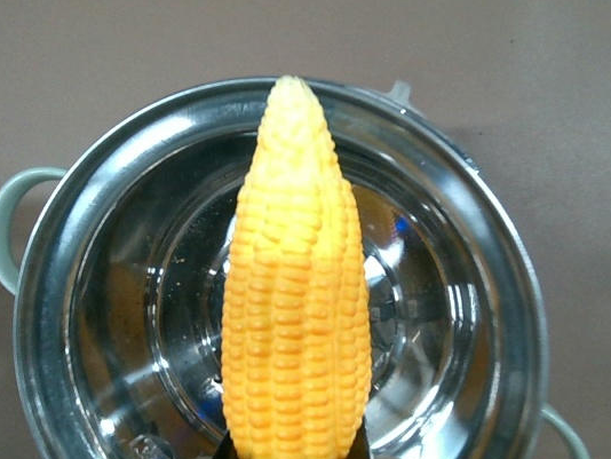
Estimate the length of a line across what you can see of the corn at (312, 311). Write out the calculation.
Real span: about 4.0 cm
Edge pixels: (223, 311), (367, 311)
Span in the image = 367 - 223 = 144 px
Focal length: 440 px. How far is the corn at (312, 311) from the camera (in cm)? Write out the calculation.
Depth = focal length * real span / span in the image = 440 * 4.0 / 144 = 12.2 cm
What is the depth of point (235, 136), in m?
0.17
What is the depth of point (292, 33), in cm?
30.1
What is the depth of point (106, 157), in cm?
16.2
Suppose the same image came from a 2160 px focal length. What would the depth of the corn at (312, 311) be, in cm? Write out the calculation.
Depth = focal length * real span / span in the image = 2160 * 4.0 / 144 = 60.0 cm
